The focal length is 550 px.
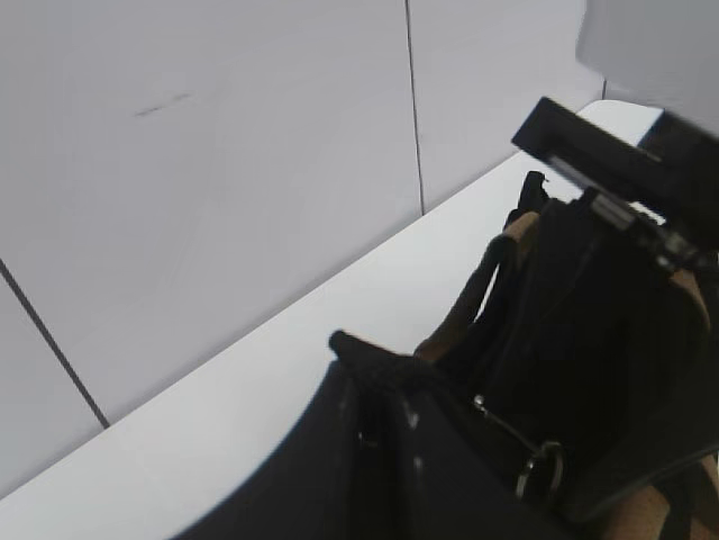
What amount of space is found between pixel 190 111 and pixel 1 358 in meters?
0.200

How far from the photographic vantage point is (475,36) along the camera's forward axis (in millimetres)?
536

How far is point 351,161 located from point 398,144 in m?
0.058

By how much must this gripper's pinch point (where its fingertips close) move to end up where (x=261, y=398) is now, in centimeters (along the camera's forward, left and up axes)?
(30.5, 8.0, -7.9)

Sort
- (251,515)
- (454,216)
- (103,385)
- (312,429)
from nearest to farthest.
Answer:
(251,515)
(312,429)
(103,385)
(454,216)

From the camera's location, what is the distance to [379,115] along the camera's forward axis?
1.614ft

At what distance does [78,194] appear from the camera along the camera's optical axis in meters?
0.348

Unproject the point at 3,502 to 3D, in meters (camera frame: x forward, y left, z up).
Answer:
(0.383, 0.248, -0.172)

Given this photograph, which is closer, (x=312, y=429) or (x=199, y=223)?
(x=312, y=429)

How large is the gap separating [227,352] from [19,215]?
19.5 centimetres

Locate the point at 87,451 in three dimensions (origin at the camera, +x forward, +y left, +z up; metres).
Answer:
(0.406, 0.201, -0.144)

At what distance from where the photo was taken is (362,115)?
18.86 inches

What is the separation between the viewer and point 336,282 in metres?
0.518

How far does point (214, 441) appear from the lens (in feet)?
1.315

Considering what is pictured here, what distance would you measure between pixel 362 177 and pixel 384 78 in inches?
3.48

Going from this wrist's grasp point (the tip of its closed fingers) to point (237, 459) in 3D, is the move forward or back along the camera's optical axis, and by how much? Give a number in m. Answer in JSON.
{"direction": "forward", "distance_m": 0.267}

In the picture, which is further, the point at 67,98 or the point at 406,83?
the point at 406,83

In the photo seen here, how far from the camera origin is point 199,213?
0.409 metres

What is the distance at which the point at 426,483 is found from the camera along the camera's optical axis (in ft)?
0.241

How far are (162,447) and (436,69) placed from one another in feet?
1.300

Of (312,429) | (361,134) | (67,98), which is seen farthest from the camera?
(361,134)

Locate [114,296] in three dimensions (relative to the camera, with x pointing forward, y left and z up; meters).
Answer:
(0.390, 0.175, -0.030)

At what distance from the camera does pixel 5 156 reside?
31.5 cm

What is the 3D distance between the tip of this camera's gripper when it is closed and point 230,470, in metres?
0.302

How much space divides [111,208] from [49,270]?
5.4 cm

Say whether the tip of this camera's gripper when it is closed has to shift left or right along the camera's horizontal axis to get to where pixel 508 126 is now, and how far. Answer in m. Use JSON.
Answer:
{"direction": "right", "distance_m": 0.163}
